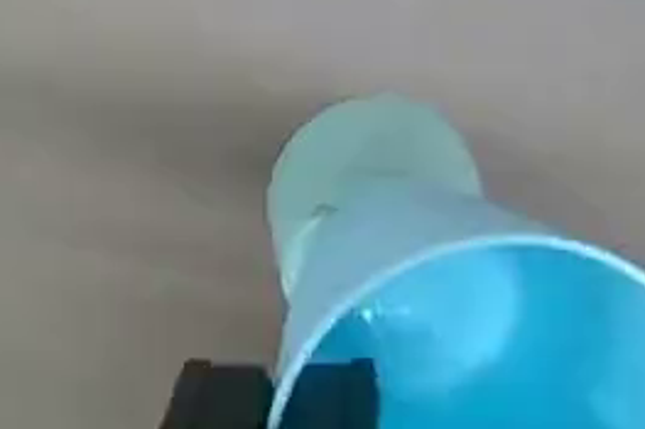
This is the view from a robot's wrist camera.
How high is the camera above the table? It's 33.0 centimeters up.
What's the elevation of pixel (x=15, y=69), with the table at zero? Its height is 0.0 centimeters.
